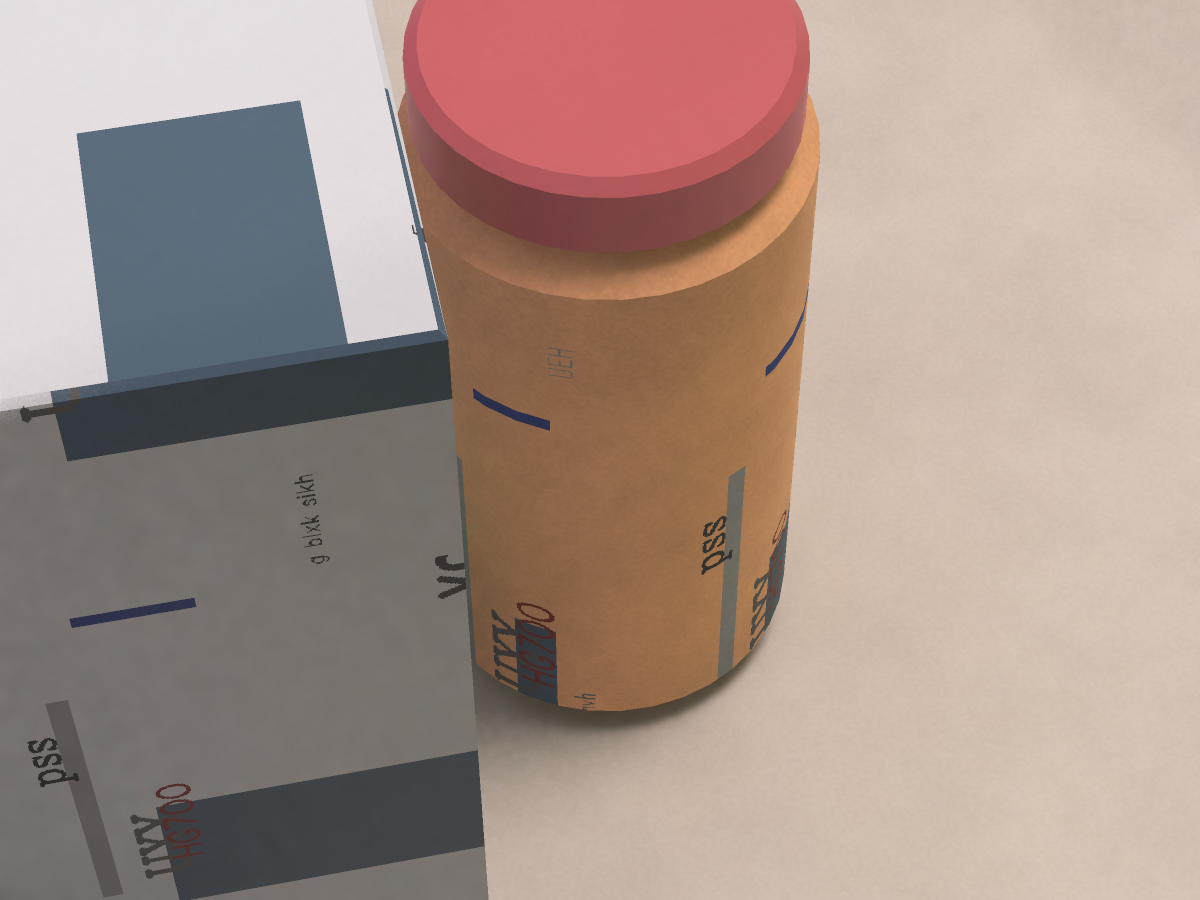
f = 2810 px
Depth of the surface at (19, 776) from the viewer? 314 mm.
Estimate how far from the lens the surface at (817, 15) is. 580 mm.
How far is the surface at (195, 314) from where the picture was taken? 271 mm.
